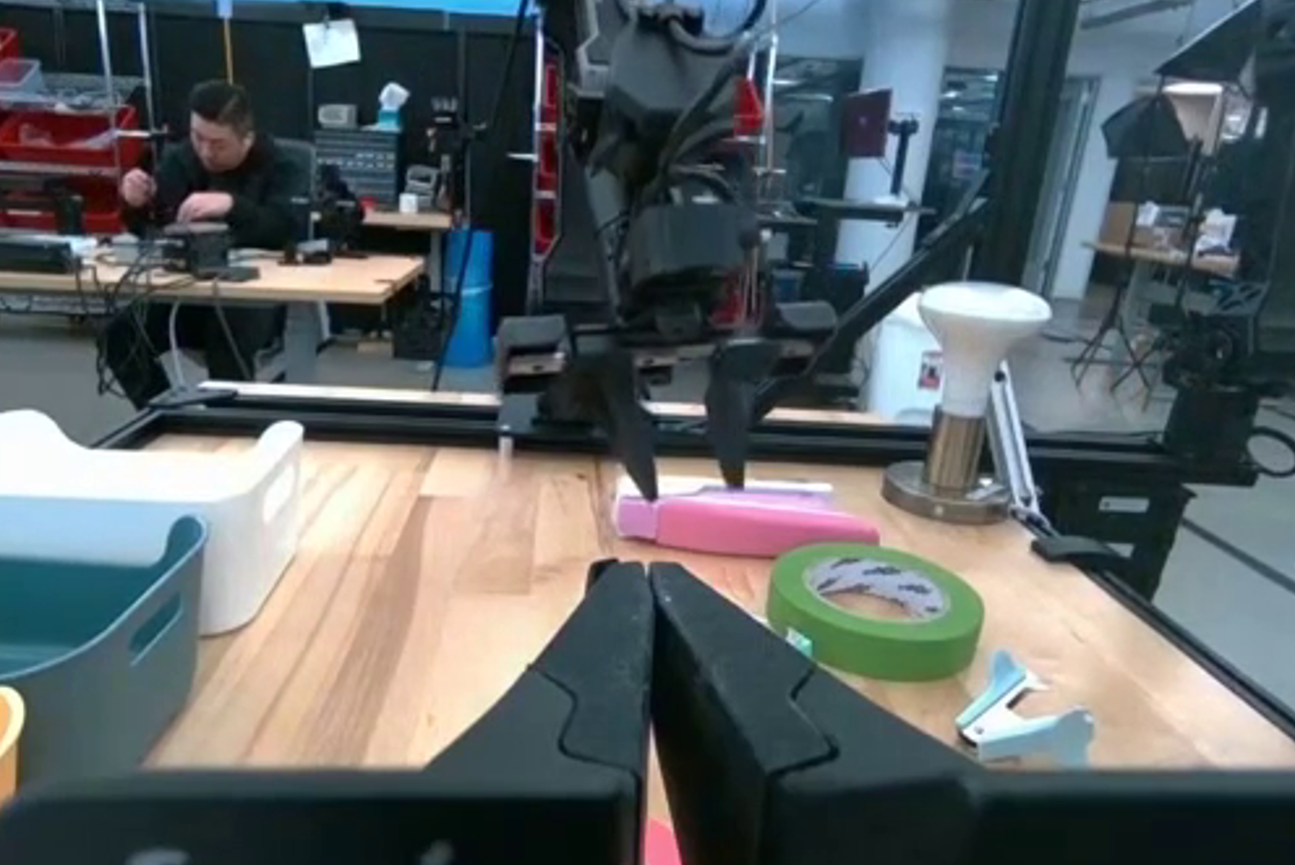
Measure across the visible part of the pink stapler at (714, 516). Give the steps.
True size ≈ 17.2 cm
Opposite edges: (614, 513), (867, 522)
Apparent size = √((867 − 614)² + (522 − 513)²) = 253 px
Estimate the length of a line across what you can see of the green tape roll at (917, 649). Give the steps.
True size ≈ 11.1 cm
Opposite edges: (771, 588), (977, 634)
Apparent size = √((977 − 771)² + (634 − 588)²) = 211 px
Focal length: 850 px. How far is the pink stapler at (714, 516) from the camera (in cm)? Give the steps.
Depth = focal length × true size / apparent size = 850 × 17.2 / 253 = 57.8 cm
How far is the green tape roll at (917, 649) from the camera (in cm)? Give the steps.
Depth = focal length × true size / apparent size = 850 × 11.1 / 211 = 44.7 cm
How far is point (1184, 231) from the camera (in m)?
3.972
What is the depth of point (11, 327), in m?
3.697
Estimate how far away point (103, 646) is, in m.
0.300
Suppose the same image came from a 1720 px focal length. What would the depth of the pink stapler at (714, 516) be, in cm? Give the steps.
Depth = focal length × true size / apparent size = 1720 × 17.2 / 253 = 116.9 cm
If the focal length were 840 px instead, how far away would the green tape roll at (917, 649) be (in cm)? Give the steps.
Depth = focal length × true size / apparent size = 840 × 11.1 / 211 = 44.2 cm
